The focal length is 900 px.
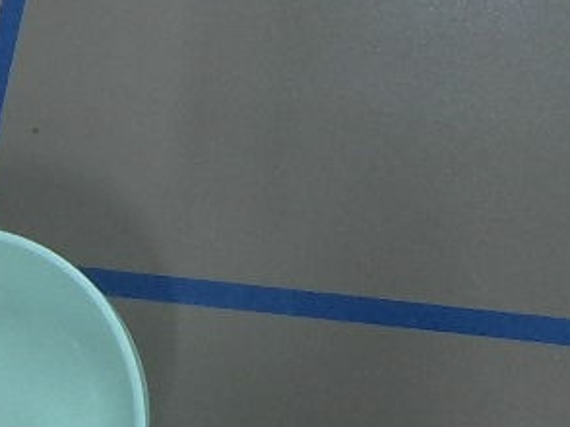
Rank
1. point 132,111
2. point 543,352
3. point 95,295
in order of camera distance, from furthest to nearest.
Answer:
point 132,111 → point 543,352 → point 95,295

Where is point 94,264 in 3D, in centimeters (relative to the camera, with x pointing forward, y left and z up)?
(36.9, 7.5, -2.0)

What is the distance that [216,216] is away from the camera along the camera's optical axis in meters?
0.36

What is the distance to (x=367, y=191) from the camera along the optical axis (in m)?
0.36

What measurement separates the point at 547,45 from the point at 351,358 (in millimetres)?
147

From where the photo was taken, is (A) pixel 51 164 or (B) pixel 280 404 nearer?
(B) pixel 280 404

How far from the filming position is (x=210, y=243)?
0.36m

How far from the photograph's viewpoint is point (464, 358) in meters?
0.35

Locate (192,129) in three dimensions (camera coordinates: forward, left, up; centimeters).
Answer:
(37.0, 3.7, 3.5)

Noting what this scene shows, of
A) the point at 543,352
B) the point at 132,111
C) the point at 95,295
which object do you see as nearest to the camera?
the point at 95,295

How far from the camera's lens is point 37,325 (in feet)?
1.16

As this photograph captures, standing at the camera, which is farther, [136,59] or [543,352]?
[136,59]

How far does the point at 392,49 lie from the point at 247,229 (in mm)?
94

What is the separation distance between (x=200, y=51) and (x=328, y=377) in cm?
14.1

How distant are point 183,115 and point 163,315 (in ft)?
0.26

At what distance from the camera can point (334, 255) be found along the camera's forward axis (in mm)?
357

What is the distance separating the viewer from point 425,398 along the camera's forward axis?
34.6 centimetres

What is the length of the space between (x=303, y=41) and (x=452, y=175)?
83 millimetres

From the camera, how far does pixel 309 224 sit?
0.36m

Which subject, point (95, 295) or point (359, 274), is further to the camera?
point (359, 274)

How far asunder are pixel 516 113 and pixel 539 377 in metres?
0.10

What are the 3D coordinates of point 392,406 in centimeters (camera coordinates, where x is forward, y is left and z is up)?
(34.8, -4.1, -7.3)

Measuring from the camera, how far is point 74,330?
344mm
